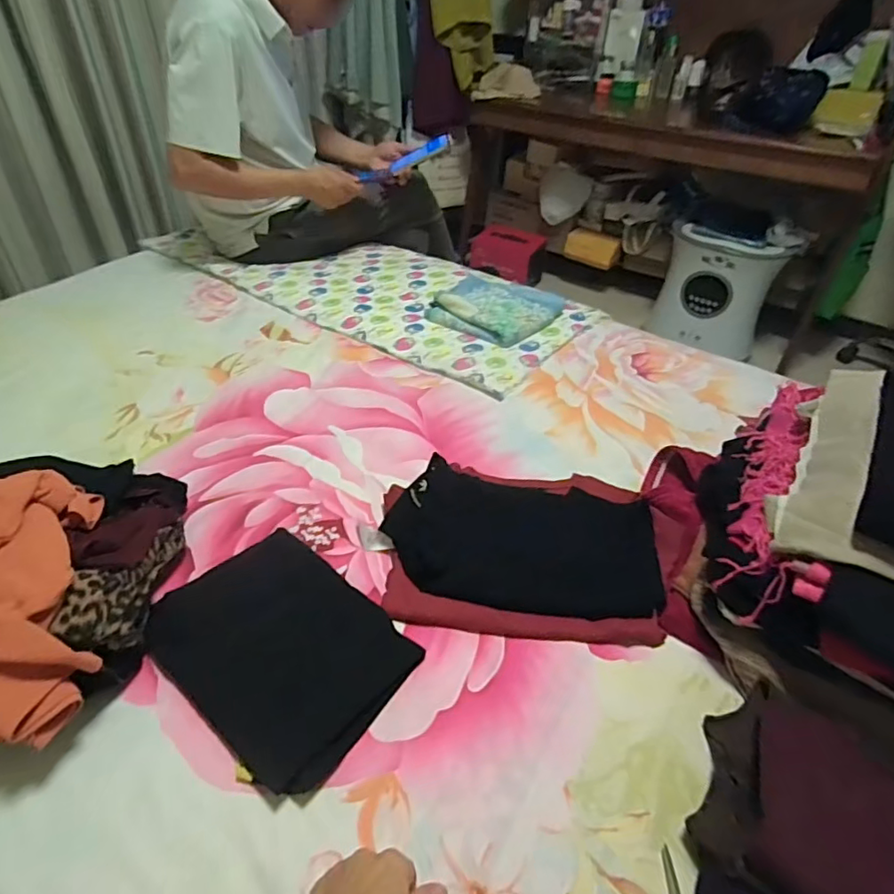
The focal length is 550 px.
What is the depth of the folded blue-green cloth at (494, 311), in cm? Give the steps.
Opposite edges: (440, 292), (546, 326)
Real span ≈ 23.2 cm
Apparent span = √((546 − 440)² + (326 − 292)²) = 111 px
Distance from the camera = focal length × real span ÷ apparent span = 550 × 23.2 ÷ 111 = 115.0 cm
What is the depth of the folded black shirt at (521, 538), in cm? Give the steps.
Opposite edges: (379, 527), (664, 585)
Real span ≈ 36.9 cm
Apparent span = √((664 − 379)² + (585 − 527)²) = 291 px
Distance from the camera = focal length × real span ÷ apparent span = 550 × 36.9 ÷ 291 = 69.7 cm
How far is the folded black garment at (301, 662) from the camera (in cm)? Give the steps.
Opposite edges: (166, 593), (339, 766)
Real span ≈ 27.0 cm
Apparent span = √((339 − 166)² + (766 − 593)²) = 245 px
Distance from the camera = focal length × real span ÷ apparent span = 550 × 27.0 ÷ 245 = 60.6 cm
